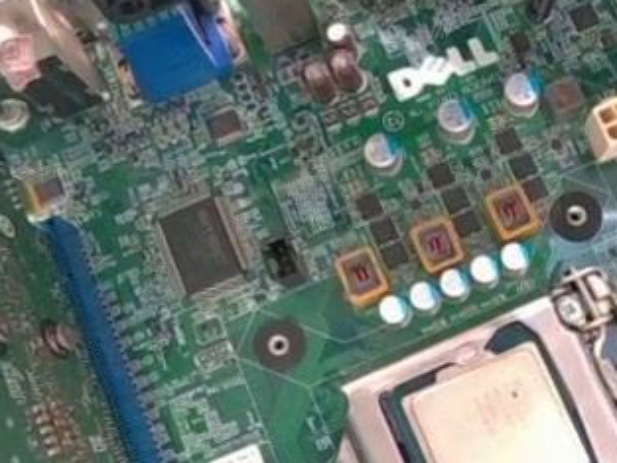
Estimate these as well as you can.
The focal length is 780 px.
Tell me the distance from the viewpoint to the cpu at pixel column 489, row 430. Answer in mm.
Approx. 162 mm
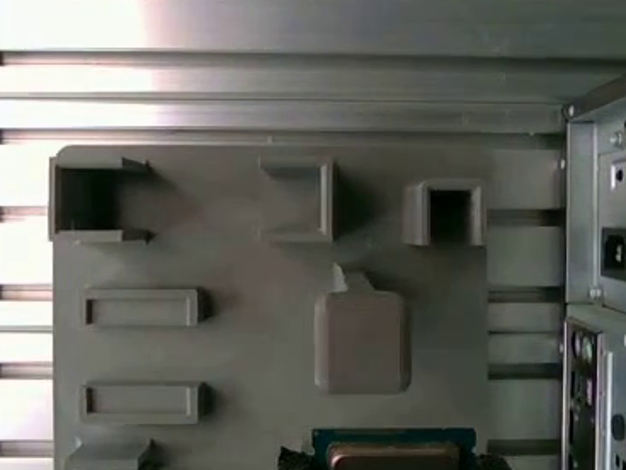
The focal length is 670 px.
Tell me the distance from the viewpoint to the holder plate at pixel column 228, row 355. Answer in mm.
Approx. 342 mm
